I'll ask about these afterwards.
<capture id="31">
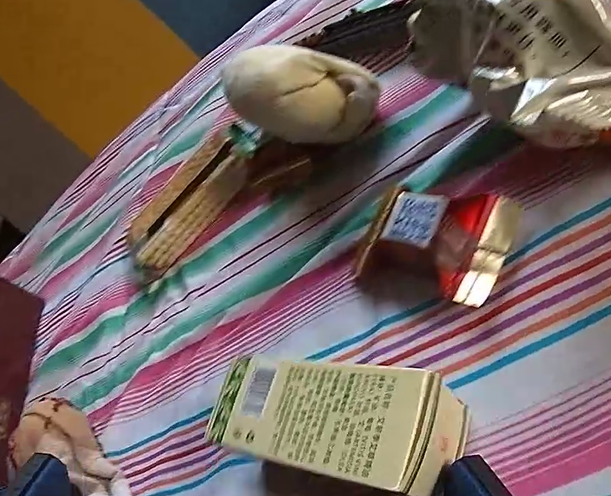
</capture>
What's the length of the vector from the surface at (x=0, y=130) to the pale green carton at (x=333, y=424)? Measured point to point, the surface at (x=0, y=130) and the pale green carton at (x=333, y=424) are 123.8 centimeters apart.
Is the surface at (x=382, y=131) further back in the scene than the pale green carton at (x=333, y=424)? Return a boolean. true
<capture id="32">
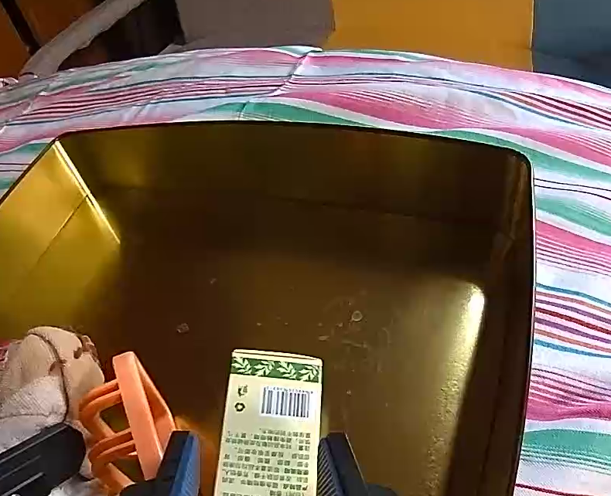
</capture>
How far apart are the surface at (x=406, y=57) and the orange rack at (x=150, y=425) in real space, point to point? The direct distance between the surface at (x=406, y=57) and the orange rack at (x=150, y=425) works out to 34.4 centimeters.
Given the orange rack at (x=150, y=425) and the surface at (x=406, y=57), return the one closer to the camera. Between the orange rack at (x=150, y=425) and the surface at (x=406, y=57), the one closer to the camera is the orange rack at (x=150, y=425).
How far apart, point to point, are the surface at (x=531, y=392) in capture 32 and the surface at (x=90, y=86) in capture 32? Measured in 3D, the distance from the surface at (x=531, y=392) in capture 32 to the surface at (x=90, y=86) in capture 32 is 49.1 centimeters.
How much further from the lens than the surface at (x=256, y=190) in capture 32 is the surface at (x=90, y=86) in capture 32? From the camera, the surface at (x=90, y=86) in capture 32 is more distant than the surface at (x=256, y=190) in capture 32 by 19.8 centimeters.
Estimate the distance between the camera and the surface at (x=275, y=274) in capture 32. The surface at (x=275, y=274) in capture 32 lies at roughly 23.1 centimeters from the camera.
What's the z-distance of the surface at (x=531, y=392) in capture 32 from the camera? From the lens, the surface at (x=531, y=392) in capture 32 is about 17.1 centimeters away.
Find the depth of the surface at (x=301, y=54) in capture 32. Relative to the camera, the surface at (x=301, y=54) in capture 32 sits at a depth of 39.6 centimeters.
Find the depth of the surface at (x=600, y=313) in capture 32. The camera is separated from the surface at (x=600, y=313) in capture 32 by 19.2 centimeters.
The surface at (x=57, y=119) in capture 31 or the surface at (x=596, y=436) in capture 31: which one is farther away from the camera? Seen from the camera, of the surface at (x=57, y=119) in capture 31 and the surface at (x=596, y=436) in capture 31 the further one is the surface at (x=57, y=119) in capture 31.
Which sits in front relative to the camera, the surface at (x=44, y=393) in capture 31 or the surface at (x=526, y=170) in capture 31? Between the surface at (x=44, y=393) in capture 31 and the surface at (x=526, y=170) in capture 31, the one closer to the camera is the surface at (x=526, y=170) in capture 31.
